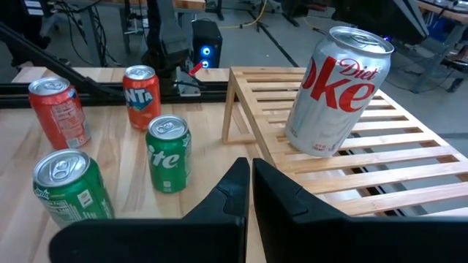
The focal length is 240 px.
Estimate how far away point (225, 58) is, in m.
2.76
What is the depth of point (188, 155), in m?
0.35
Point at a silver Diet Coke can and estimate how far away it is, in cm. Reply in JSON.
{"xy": [337, 91], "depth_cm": 19.7}
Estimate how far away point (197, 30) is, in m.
1.95
